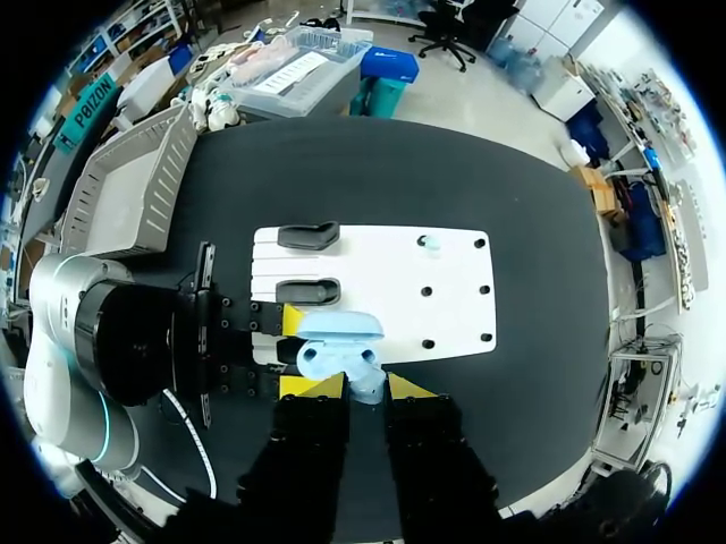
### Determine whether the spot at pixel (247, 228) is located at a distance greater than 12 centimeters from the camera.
Yes.

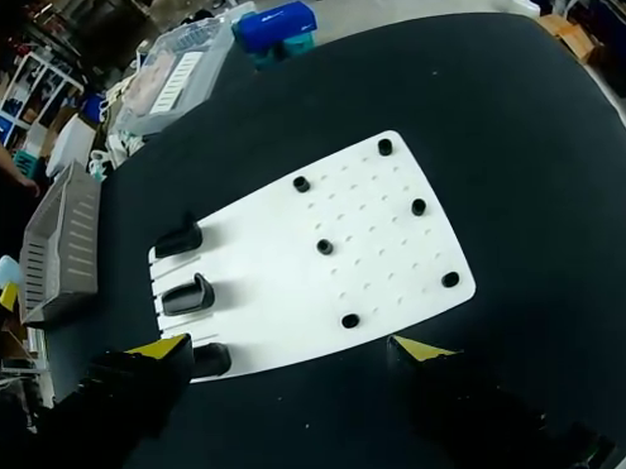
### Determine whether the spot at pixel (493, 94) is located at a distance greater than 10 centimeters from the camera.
Yes.

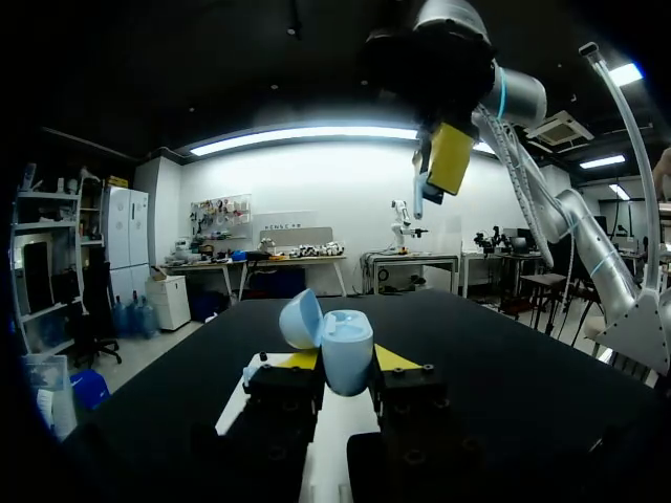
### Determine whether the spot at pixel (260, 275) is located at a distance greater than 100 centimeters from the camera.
Yes.

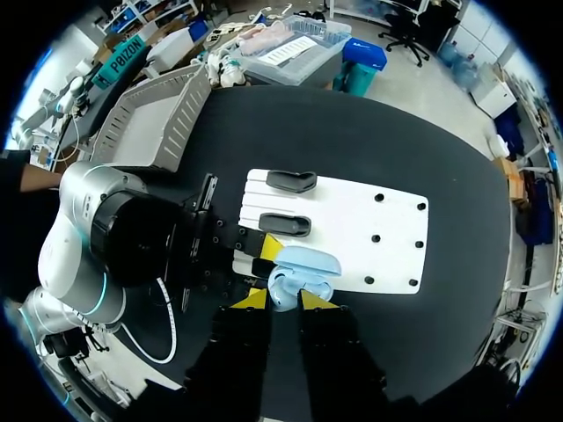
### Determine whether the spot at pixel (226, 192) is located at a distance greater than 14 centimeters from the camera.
Yes.

